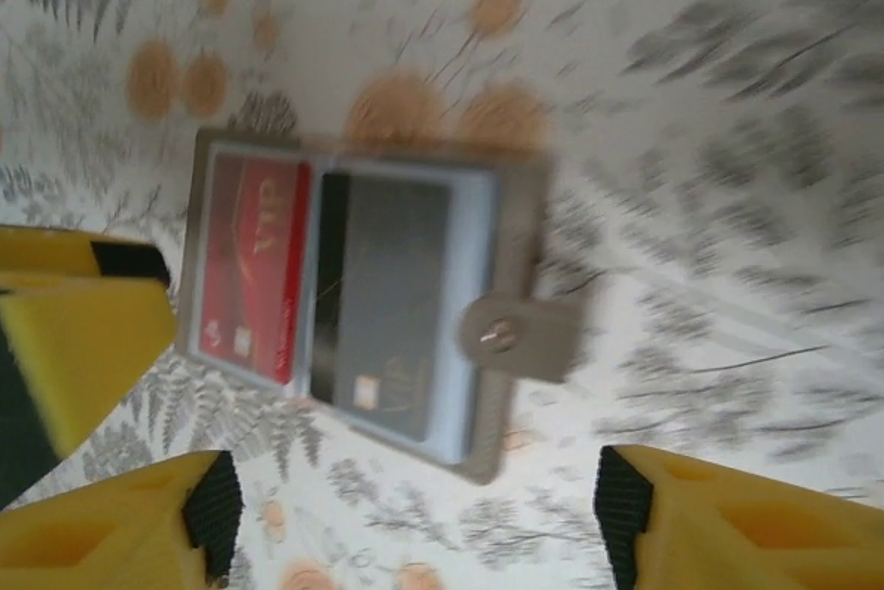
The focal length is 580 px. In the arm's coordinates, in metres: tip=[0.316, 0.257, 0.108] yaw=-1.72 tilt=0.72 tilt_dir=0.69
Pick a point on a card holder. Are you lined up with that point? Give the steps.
Card holder: pixel (356, 276)
Spot straight below the gripper: (590, 375)
Offset right in the image ≈ -0.076 m
Offset up in the image ≈ 0.030 m
Image right, in the arm's axes = (cos(yaw), sin(yaw)) = (cos(-1.72), sin(-1.72)) = (-0.149, -0.989)
Image up, in the arm's axes = (-sin(yaw), cos(yaw)) = (0.989, -0.149)
Move = offset right × image right + offset up × image up = -0.076 × (-0.149, -0.989) + 0.030 × (0.989, -0.149) = (0.041, 0.071) m
Target = tip + move = (0.316, 0.257) + (0.041, 0.071) = (0.357, 0.328) m
Distance to move = √(0.041² + 0.071²) = 0.082 m
Lined up (within 0.02 m)? 0.082 ≥ 0.02, so no
